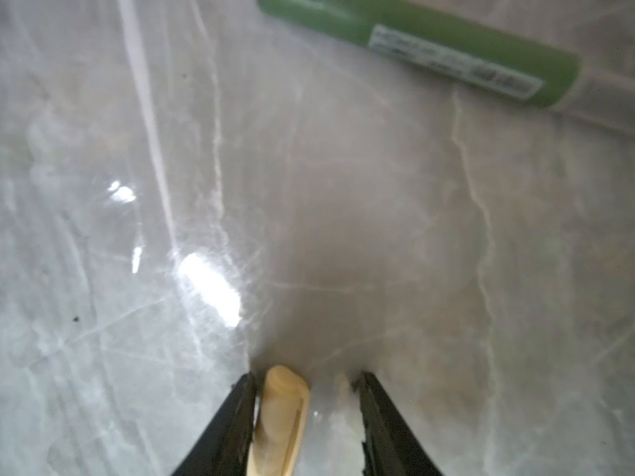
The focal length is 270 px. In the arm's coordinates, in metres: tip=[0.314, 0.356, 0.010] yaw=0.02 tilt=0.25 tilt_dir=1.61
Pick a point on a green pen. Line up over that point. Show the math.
Green pen: at (460, 54)
Spot straight below the gripper: (305, 389)
Error right in the image ~ 0.037 m
Error up in the image ~ 0.097 m
Image right, in the arm's axes = (cos(yaw), sin(yaw)) = (cos(0.02), sin(0.02)) = (1.000, 0.020)
Image up, in the arm's axes = (-sin(yaw), cos(yaw)) = (-0.020, 1.000)
Move = error right * image right + error up * image up = 0.037 * (1.000, 0.020) + 0.097 * (-0.020, 1.000) = (0.035, 0.098) m
Goal = tip + move = (0.314, 0.356) + (0.035, 0.098) = (0.349, 0.454) m
Distance to move = sqrt(0.035**2 + 0.098**2) = 0.104 m
Lined up already (within 0.02 m)? 0.104 >= 0.02, so no
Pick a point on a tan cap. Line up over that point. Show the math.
Tan cap: at (283, 397)
Spot straight below the gripper: (305, 389)
Error right in the image ~ -0.008 m
Error up in the image ~ 0.001 m
Image right, in the arm's axes = (cos(yaw), sin(yaw)) = (cos(0.02), sin(0.02)) = (1.000, 0.020)
Image up, in the arm's axes = (-sin(yaw), cos(yaw)) = (-0.020, 1.000)
Move = error right * image right + error up * image up = -0.008 * (1.000, 0.020) + 0.001 * (-0.020, 1.000) = (-0.008, 0.001) m
Goal = tip + move = (0.314, 0.356) + (-0.008, 0.001) = (0.306, 0.357) m
Distance to move = sqrt((-0.008)**2 + 0.001**2) = 0.008 m
Lined up already (within 0.02 m)? 0.008 < 0.02, so yes
